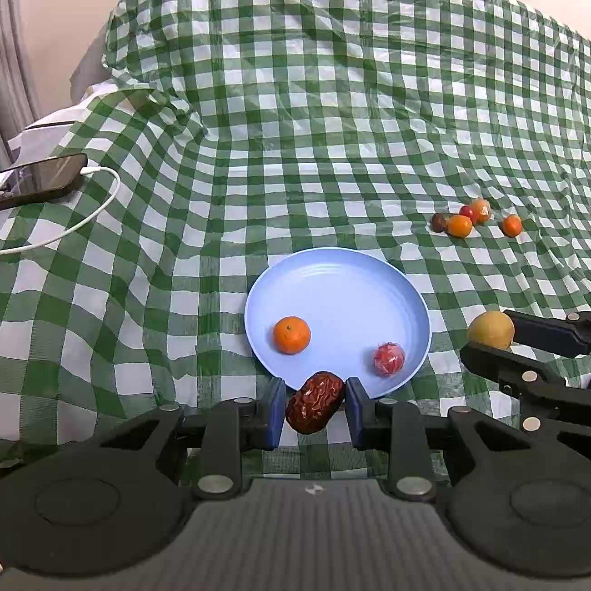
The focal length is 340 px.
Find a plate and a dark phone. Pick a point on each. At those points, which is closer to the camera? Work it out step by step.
Plate: at (355, 302), depth ≈ 39.0 cm
Dark phone: at (47, 179), depth ≈ 25.0 cm
Comparison: 25.0 < 39.0
Closer to the camera: dark phone
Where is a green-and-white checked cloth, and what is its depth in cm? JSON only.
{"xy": [259, 132], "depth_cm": 59.0}
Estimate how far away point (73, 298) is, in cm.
22.3
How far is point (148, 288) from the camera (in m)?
0.339
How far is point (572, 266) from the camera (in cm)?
46.9
